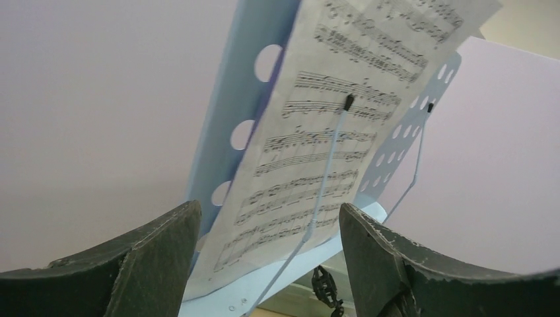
Prompt: To center the gripper on the white page, go left or right?
A. right
B. left
Response: A

Prompt: What's the along-axis gap between the gripper tips and the white page?
A. 0.11 meters
B. 0.05 meters
Response: A

